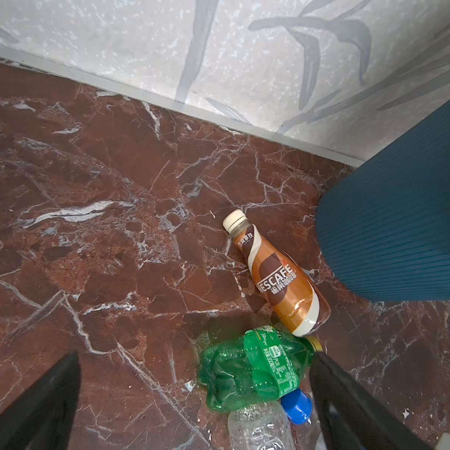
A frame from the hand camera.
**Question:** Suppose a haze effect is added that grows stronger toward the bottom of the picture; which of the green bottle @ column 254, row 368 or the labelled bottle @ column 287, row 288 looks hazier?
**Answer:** The green bottle.

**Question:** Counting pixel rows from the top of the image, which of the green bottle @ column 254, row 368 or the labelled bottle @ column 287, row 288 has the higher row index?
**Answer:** The green bottle.

